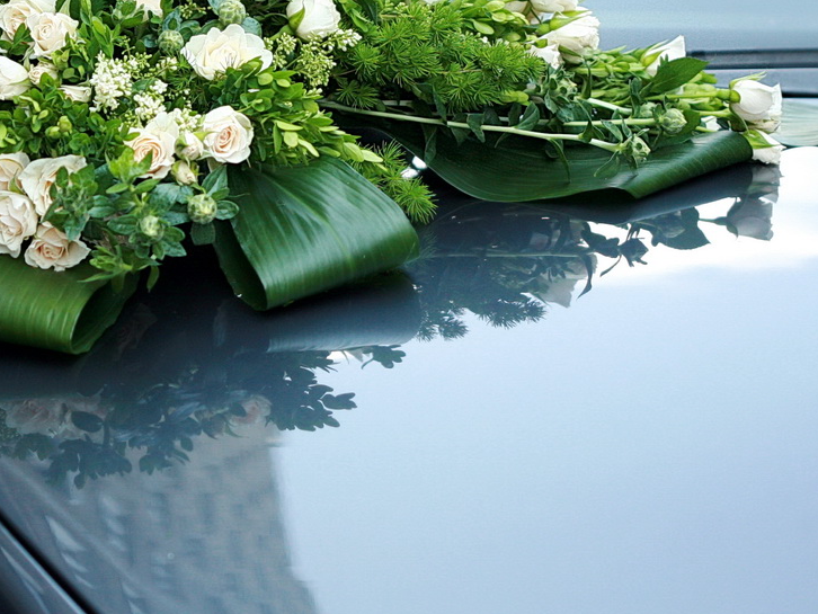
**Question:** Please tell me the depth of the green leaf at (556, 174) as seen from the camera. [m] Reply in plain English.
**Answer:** Approximately 1.48 meters.

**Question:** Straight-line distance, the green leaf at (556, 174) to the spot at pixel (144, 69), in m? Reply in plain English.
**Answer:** Roughly 0.30 meters in a straight line.

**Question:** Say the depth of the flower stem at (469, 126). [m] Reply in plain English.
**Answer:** I'd say 1.47 meters.

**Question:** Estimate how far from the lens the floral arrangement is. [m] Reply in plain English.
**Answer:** Estimated at 1.34 meters.

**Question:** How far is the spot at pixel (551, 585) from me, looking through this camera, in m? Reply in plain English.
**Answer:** Estimated at 1.07 meters.

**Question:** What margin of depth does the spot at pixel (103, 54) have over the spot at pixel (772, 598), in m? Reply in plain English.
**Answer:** 0.28 meters, approximately.

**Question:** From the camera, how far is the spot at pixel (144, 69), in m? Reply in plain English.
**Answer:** Maybe 1.37 meters.

